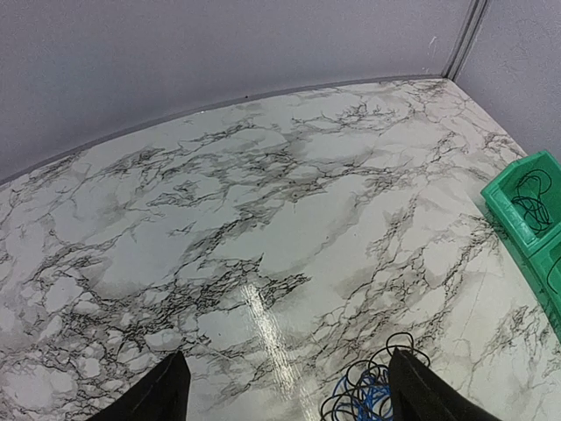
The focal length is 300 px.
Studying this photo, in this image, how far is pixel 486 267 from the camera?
328mm

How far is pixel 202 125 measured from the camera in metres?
0.435

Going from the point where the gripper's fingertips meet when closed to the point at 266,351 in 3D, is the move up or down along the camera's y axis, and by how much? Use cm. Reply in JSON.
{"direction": "down", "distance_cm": 7.6}

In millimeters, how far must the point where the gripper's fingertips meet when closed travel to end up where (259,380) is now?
187

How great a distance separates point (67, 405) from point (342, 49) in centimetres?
67.2

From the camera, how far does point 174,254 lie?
315 mm

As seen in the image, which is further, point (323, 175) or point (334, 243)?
point (323, 175)

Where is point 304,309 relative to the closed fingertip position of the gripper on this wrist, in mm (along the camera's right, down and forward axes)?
(18, 41, 198)

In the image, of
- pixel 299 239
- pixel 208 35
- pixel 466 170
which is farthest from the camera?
pixel 466 170

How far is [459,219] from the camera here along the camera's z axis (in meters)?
0.367

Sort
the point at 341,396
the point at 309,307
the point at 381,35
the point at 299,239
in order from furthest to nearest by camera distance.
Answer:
the point at 381,35 → the point at 299,239 → the point at 309,307 → the point at 341,396

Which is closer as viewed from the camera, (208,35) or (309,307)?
(309,307)

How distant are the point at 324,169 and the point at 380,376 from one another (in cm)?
26.7

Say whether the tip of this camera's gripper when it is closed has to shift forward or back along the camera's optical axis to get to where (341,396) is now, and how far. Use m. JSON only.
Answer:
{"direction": "forward", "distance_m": 0.149}

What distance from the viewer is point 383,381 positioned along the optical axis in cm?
24.9

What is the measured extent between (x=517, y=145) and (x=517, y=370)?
47.2 cm

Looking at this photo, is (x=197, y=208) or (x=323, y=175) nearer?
(x=197, y=208)

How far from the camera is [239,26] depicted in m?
0.386

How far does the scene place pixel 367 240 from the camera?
0.340 metres

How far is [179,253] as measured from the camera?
316 mm

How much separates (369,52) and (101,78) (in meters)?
0.491

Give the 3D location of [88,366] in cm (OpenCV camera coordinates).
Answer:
(-20.5, 15.5, 23.4)

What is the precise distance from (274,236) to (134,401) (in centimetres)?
27.8

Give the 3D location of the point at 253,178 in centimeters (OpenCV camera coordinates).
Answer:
(-4.2, -4.9, 38.1)

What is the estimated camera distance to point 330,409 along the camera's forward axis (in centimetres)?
23.6

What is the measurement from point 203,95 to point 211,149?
13.0cm

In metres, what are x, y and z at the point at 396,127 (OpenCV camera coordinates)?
(0.189, -0.151, 0.466)
